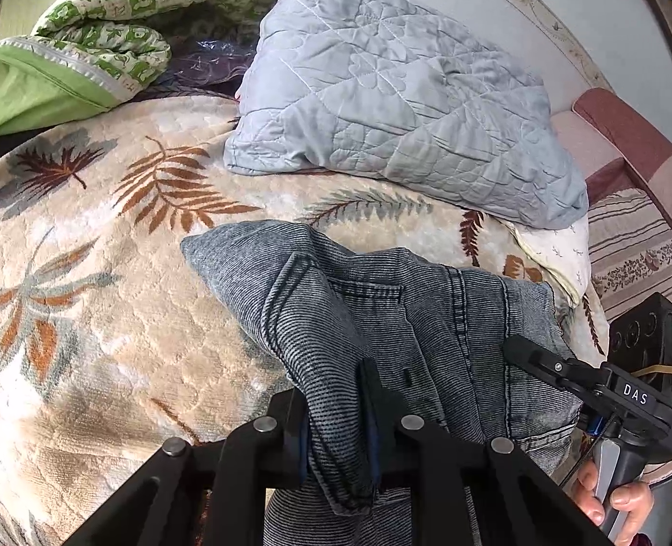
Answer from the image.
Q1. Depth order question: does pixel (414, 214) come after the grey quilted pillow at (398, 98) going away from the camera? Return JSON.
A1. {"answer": true}

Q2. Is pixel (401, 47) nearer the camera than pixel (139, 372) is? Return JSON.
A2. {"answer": false}

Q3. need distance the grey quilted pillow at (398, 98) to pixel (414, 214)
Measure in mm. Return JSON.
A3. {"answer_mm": 152}

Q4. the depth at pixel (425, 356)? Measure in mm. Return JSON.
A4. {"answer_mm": 147}

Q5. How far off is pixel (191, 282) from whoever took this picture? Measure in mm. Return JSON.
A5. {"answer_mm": 204}

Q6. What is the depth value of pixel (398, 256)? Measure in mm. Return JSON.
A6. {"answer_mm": 170}

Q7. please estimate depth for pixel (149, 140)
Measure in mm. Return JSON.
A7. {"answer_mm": 281}

